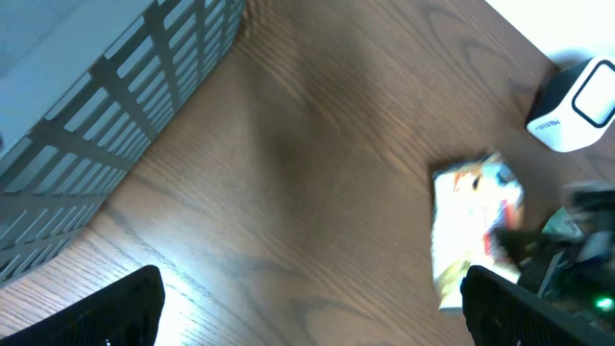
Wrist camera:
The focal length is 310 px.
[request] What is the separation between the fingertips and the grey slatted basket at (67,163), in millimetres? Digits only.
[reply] 172
